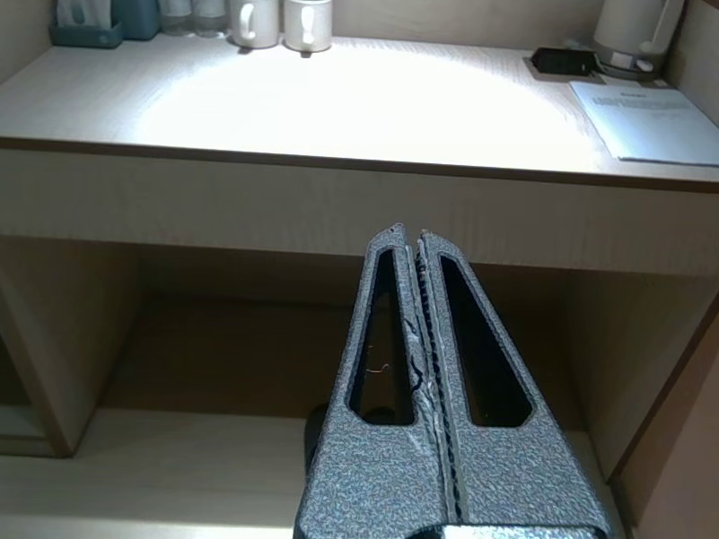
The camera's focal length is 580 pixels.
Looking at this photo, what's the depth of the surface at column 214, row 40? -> 1.1 metres.
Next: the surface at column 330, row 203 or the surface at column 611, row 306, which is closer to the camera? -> The surface at column 330, row 203 is closer.
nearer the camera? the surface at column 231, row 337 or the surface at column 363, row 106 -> The surface at column 363, row 106 is closer.
